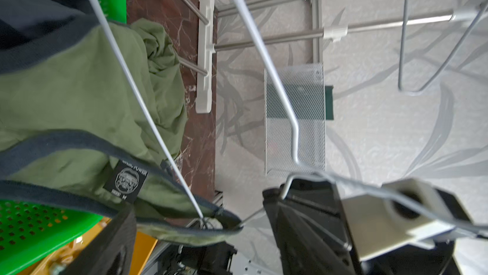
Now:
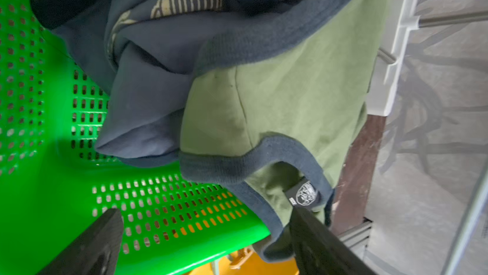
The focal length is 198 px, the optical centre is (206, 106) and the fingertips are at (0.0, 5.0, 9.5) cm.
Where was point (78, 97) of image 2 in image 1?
out of view
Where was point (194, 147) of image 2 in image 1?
out of view
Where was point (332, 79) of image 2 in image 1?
[98, 86]
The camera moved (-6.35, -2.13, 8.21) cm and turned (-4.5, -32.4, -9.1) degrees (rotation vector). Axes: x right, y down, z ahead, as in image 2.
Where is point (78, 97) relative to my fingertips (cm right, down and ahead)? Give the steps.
Match in image 1: out of view, so can't triangulate
Depth ≈ 17.3 cm
Right of the camera = (x - centre x) · depth / focal length = (78 - 206) · 17.3 / 198 = -11.2 cm
Down from the camera = (y - centre y) · depth / focal length = (97 - 106) · 17.3 / 198 = -0.8 cm
Offset = (right, down, depth) - fingertips = (-11.2, -0.8, 17.3) - (0.0, 5.0, 9.5) = (-11.2, -5.8, 7.8) cm
Would closing now pinch that exact spot? no
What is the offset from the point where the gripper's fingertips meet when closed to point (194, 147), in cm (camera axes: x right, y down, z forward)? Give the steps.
Match in image 1: out of view, so can't triangulate
Depth ≈ 11.2 cm
Right of the camera = (x - centre x) · depth / focal length = (194 - 206) · 11.2 / 198 = -0.7 cm
Down from the camera = (y - centre y) · depth / focal length = (147 - 106) · 11.2 / 198 = 2.3 cm
Offset = (right, down, depth) - fingertips = (-0.7, 2.3, 11.2) - (0.0, 5.0, 9.5) = (-0.7, -2.7, 1.7) cm
Would closing now pinch that exact spot? no
